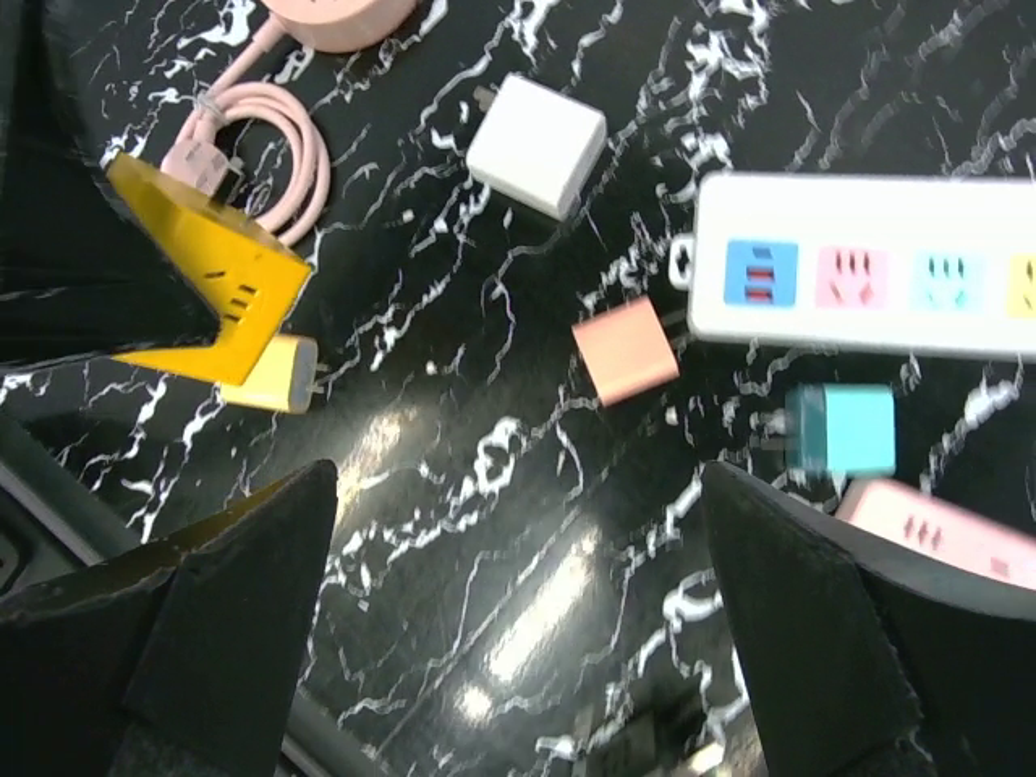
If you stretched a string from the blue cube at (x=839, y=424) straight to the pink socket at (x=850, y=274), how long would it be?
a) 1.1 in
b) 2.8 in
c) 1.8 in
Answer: b
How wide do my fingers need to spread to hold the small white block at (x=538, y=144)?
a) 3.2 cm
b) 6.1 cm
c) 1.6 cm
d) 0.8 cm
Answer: b
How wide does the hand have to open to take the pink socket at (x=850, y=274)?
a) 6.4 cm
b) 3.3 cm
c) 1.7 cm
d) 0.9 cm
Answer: b
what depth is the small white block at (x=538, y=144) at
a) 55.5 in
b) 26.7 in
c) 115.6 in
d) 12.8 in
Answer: d
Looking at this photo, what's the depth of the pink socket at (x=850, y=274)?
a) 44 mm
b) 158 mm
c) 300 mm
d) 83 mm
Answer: c
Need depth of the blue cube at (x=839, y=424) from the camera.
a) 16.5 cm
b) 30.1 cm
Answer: b
